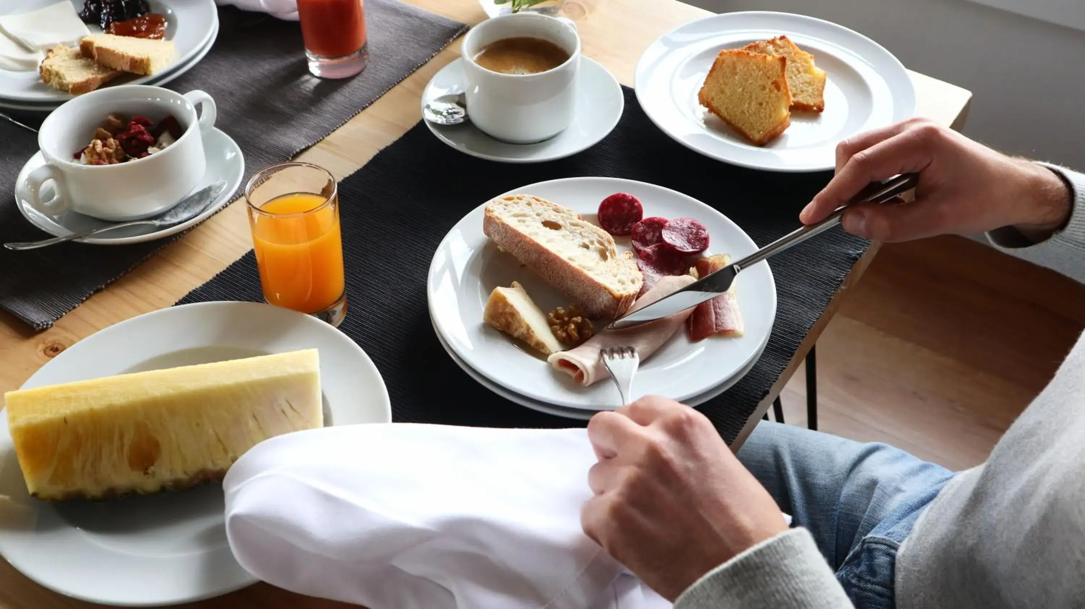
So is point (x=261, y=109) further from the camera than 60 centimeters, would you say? yes
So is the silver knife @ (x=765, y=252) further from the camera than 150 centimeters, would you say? no
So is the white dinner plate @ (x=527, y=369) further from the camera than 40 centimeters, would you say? yes
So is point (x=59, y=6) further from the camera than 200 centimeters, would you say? no
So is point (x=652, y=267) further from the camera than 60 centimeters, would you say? yes
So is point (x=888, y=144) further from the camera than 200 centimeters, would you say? no
